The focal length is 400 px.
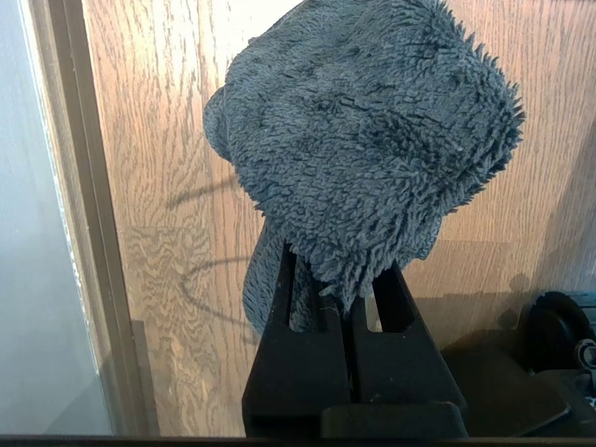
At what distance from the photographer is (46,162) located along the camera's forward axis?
1.260 feet

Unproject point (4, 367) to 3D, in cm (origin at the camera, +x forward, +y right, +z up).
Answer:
(34.2, -25.3, -12.4)

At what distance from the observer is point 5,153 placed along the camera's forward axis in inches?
13.02

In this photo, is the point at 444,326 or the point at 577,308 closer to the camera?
the point at 577,308

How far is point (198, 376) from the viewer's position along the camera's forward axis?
59.9 centimetres

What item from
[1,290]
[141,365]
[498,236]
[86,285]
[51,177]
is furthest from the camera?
[141,365]

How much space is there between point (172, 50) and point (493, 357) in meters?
0.51

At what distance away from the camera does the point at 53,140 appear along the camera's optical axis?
0.38 meters

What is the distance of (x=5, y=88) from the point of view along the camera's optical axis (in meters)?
0.33

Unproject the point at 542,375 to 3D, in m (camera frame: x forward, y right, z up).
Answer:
(0.381, 0.232, -0.144)

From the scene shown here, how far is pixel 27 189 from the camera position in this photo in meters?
0.36

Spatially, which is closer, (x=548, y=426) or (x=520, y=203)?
(x=548, y=426)

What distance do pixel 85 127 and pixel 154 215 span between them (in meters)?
0.13

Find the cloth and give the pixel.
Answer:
[364,137]

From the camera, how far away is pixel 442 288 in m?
0.54

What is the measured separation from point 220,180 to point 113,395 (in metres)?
0.32

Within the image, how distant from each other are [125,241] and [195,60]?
23.9 centimetres

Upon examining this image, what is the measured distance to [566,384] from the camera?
1.196ft
